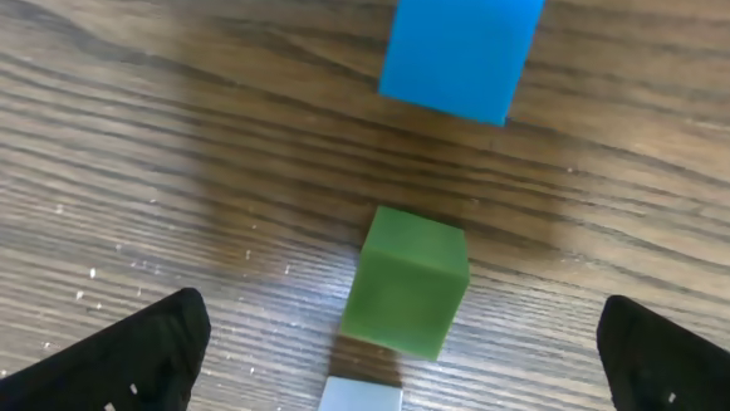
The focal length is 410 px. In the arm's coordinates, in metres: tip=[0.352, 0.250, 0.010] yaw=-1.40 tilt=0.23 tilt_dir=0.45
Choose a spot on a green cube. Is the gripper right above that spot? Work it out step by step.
Green cube: pixel (407, 282)
Spot straight below the gripper: (401, 315)
Error right in the picture ≈ 0.001 m
Error up in the picture ≈ 0.011 m
Picture right, in the arm's axes = (cos(yaw), sin(yaw)) = (cos(-1.40), sin(-1.40)) = (0.170, -0.985)
Picture up, in the arm's axes = (-sin(yaw), cos(yaw)) = (0.985, 0.170)
Move = error right × picture right + error up × picture up = 0.001 × (0.170, -0.985) + 0.011 × (0.985, 0.170) = (0.011, 0.001) m
New position = tip + move = (0.352, 0.250) + (0.011, 0.001) = (0.363, 0.251) m
Distance to move = √(0.011² + 0.001²) = 0.011 m
Lined up (within 0.02 m)? 0.011 < 0.02, so yes
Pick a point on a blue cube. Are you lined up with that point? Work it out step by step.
Blue cube: pixel (461, 40)
Spot straight below the gripper: (401, 315)
Error right in the picture ≈ 0.011 m
Error up in the picture ≈ 0.062 m
Picture right, in the arm's axes = (cos(yaw), sin(yaw)) = (cos(-1.40), sin(-1.40)) = (0.170, -0.985)
Picture up, in the arm's axes = (-sin(yaw), cos(yaw)) = (0.985, 0.170)
Move = error right × picture right + error up × picture up = 0.011 × (0.170, -0.985) + 0.062 × (0.985, 0.170) = (0.063, 0.000) m
New position = tip + move = (0.352, 0.250) + (0.063, 0.000) = (0.415, 0.250) m
Distance to move = √(0.063² + 0.000²) = 0.063 m
Lined up (within 0.02 m)? 0.063 ≥ 0.02, so no
